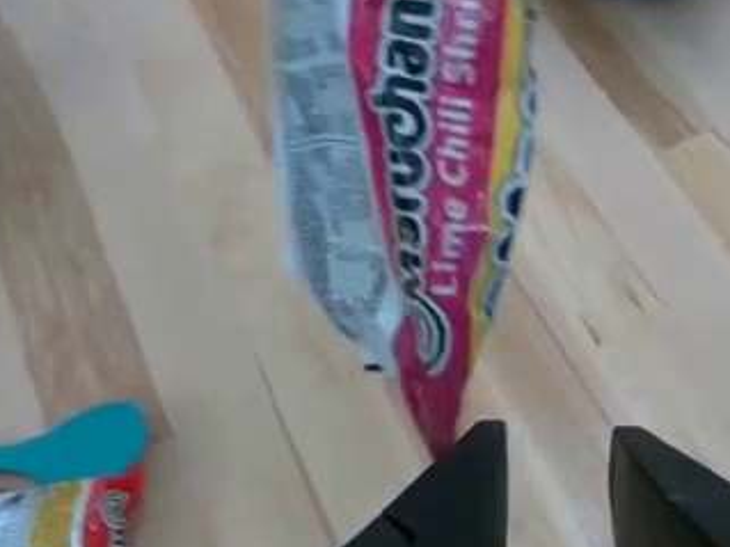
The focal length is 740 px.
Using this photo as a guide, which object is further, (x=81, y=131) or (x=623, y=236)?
(x=81, y=131)

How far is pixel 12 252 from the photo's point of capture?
1.259 ft

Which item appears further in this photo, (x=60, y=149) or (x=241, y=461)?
(x=60, y=149)

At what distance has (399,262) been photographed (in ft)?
0.455

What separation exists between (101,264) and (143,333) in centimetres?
4.4

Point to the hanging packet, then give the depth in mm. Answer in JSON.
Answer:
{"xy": [408, 165], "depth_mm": 133}

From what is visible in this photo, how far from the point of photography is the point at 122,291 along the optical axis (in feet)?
1.199

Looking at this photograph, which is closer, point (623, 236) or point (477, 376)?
point (477, 376)

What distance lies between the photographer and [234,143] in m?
0.404

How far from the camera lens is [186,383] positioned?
33.8cm

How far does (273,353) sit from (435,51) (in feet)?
0.743

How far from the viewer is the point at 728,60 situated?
39.6 cm

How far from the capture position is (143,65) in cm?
43.8

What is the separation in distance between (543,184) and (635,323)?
87 millimetres

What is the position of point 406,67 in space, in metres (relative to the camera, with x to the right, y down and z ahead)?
(0.008, -0.035, 0.132)

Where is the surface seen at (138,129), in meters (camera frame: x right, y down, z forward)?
(-0.114, -0.073, 0.416)

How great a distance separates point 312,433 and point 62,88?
24.3 cm

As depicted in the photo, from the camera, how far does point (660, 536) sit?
0.245ft
